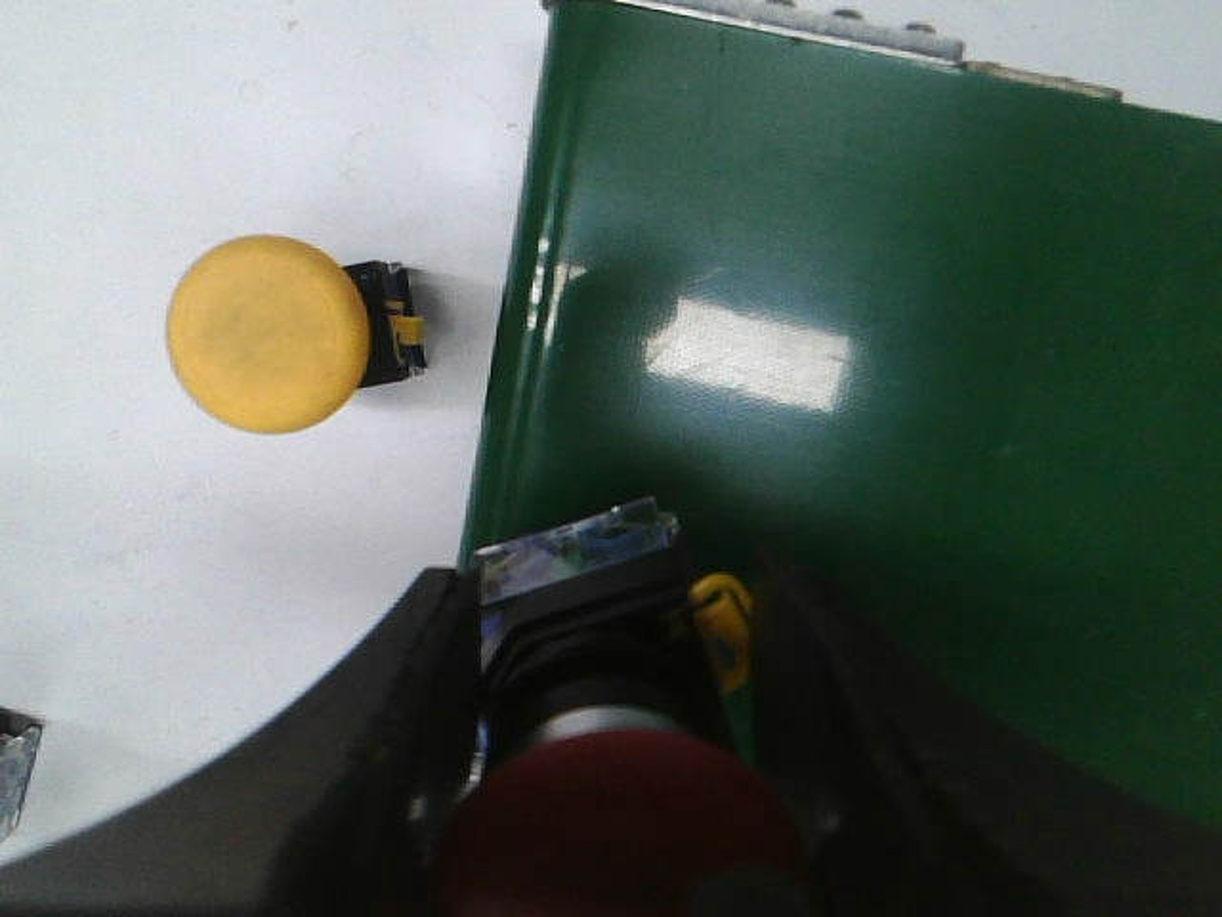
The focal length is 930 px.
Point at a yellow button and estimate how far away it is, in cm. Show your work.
Position in the image: (270, 323)
Endpoints: (168, 334), (369, 334)
Apparent size = 369 - 168 = 201 px
Actual size ≈ 3.8 cm
Depth = focal length × actual size / apparent size = 930 × 3.8 / 201 = 17.6 cm
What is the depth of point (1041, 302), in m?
0.187
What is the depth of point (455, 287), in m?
0.255
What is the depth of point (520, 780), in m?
0.097
